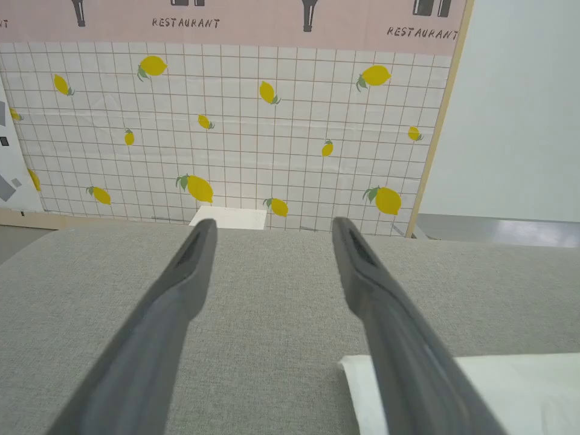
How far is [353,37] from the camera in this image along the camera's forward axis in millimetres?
744

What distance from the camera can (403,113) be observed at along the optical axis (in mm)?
833

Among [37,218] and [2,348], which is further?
[37,218]

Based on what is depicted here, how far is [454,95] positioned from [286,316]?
3.107 ft

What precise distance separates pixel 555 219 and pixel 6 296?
1567mm

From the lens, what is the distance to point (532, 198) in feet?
3.686

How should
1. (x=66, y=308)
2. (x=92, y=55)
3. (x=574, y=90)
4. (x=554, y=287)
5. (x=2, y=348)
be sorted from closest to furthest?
(x=2, y=348), (x=66, y=308), (x=554, y=287), (x=92, y=55), (x=574, y=90)

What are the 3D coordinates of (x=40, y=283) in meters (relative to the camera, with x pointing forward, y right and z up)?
(0.315, -0.289, -0.078)

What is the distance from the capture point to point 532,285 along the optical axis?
1.208 feet

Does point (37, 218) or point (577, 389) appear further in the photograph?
point (37, 218)

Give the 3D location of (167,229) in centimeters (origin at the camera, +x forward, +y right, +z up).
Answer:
(44.3, -19.0, -1.8)

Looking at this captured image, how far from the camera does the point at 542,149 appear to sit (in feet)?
3.383

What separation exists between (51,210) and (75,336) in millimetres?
988

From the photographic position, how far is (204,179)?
92.4cm

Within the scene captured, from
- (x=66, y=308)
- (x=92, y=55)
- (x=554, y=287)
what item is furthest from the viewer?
(x=92, y=55)

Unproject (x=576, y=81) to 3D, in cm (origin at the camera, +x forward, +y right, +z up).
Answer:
(92.3, 86.9, 41.3)

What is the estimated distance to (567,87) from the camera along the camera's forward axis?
3.059ft

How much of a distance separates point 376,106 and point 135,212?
0.834m

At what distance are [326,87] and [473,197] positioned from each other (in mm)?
705

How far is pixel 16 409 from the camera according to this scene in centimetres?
19.4

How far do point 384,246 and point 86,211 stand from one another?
3.324 ft

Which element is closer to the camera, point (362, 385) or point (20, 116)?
point (362, 385)

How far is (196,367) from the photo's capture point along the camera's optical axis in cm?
23.8
